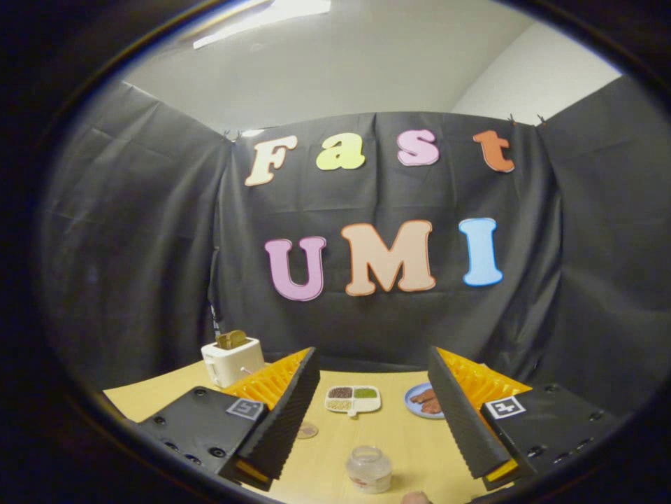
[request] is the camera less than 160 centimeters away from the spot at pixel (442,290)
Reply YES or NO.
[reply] YES.
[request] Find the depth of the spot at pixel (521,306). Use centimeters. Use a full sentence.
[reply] Along the camera's viewing axis, the spot at pixel (521,306) is 63.7 centimeters out.
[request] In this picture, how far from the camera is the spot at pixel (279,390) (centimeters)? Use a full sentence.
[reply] Seen from the camera, the spot at pixel (279,390) lies at a depth of 9.0 centimeters.
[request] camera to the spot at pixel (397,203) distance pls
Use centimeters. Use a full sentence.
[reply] The camera is separated from the spot at pixel (397,203) by 85.6 centimeters.
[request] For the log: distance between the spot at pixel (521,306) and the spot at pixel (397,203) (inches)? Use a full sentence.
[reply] distance from the spot at pixel (521,306) to the spot at pixel (397,203) is roughly 27.0 inches
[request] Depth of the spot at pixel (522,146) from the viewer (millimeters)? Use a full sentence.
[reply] The estimated depth of the spot at pixel (522,146) from the camera is 688 millimeters.
